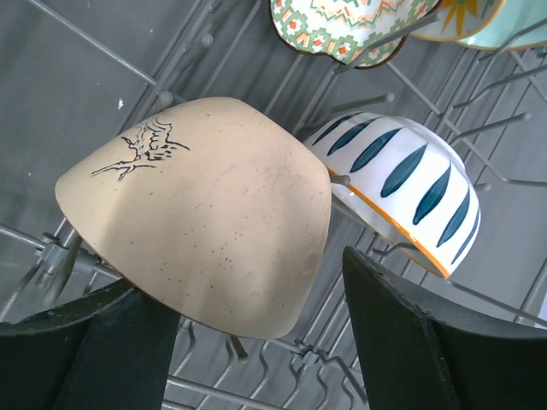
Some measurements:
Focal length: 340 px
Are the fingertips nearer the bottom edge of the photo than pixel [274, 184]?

Yes.

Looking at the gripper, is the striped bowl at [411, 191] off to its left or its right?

In the photo, the striped bowl at [411, 191] is found to the right of the gripper.

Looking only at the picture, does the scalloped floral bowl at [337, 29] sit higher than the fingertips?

Yes.

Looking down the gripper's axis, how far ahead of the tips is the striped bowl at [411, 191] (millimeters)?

Depth-wise, along the approach, the striped bowl at [411, 191] lies in front of the fingers by 19 millimeters.

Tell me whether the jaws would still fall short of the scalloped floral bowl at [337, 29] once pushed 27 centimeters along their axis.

no

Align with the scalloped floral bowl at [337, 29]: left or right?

The lateral correction needed for the scalloped floral bowl at [337, 29] is to the right.

